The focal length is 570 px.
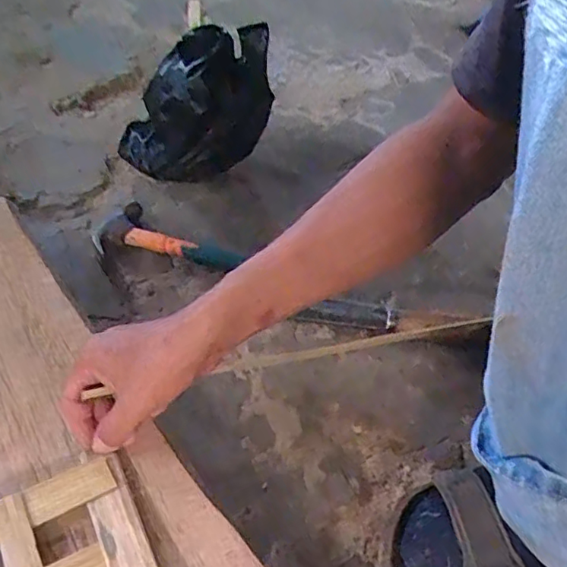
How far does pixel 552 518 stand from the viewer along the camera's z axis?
12.44 inches

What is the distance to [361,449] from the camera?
49.6cm

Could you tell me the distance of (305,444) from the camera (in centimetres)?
49.0

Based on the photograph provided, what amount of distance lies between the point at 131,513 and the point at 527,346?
0.272 metres

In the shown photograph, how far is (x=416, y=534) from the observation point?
15.66 inches

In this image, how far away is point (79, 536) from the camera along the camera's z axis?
0.367m

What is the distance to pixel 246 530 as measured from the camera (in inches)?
16.99

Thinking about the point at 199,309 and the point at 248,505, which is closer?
the point at 199,309

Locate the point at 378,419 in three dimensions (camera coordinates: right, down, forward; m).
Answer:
(0.087, 0.124, 0.517)

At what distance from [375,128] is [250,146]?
27.1 cm

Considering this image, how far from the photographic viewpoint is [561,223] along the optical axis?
0.626 feet

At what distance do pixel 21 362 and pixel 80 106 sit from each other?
0.569 meters

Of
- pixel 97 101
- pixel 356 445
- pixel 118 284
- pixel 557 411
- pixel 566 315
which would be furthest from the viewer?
pixel 97 101

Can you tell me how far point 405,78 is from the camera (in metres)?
1.105

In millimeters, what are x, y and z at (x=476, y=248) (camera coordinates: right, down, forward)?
(232, -41, 683)

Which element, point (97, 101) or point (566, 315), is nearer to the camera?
point (566, 315)

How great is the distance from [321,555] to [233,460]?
0.103 metres

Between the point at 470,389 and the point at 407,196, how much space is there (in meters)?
0.231

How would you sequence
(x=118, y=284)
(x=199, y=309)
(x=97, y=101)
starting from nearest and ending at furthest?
(x=199, y=309)
(x=118, y=284)
(x=97, y=101)

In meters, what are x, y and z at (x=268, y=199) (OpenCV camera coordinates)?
(-0.020, -0.114, 0.771)

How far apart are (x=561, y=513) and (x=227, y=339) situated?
22.2 centimetres

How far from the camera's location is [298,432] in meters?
0.497

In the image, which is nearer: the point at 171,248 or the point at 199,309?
the point at 199,309
